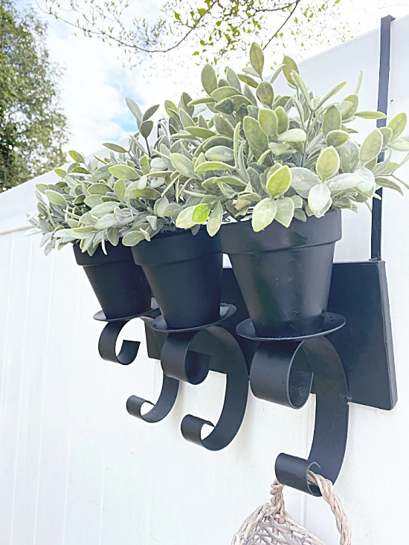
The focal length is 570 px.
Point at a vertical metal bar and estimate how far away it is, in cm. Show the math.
Pixel: (381, 124)
Endpoints: (375, 258), (388, 15)
Apparent span = √((388 - 375)² + (258 - 15)²) = 243 px
Physical span ≈ 24.2 cm
Depth = focal length · physical span / apparent span = 570 · 24.2 / 243 = 56.8 cm
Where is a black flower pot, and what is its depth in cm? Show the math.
Pixel: (284, 271)
Endpoints: (279, 224), (285, 337)
Apparent span = √((285 - 279)² + (337 - 224)²) = 113 px
Physical span ≈ 9.4 cm
Depth = focal length · physical span / apparent span = 570 · 9.4 / 113 = 47.4 cm
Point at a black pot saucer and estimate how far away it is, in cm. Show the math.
Pixel: (326, 330)
Endpoints: (237, 334), (344, 324)
Apparent span = √((344 - 237)² + (334 - 324)²) = 107 px
Physical span ≈ 9.9 cm
Depth = focal length · physical span / apparent span = 570 · 9.9 / 107 = 52.7 cm
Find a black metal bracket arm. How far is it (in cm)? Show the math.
Pixel: (294, 390)
Endpoints: (291, 341), (320, 494)
Apparent span = √((320 - 291)² + (494 - 341)²) = 156 px
Physical span ≈ 15.1 cm
Depth = focal length · physical span / apparent span = 570 · 15.1 / 156 = 55.2 cm
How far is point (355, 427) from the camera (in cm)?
57.9
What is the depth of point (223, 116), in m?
0.49
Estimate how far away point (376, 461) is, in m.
0.56
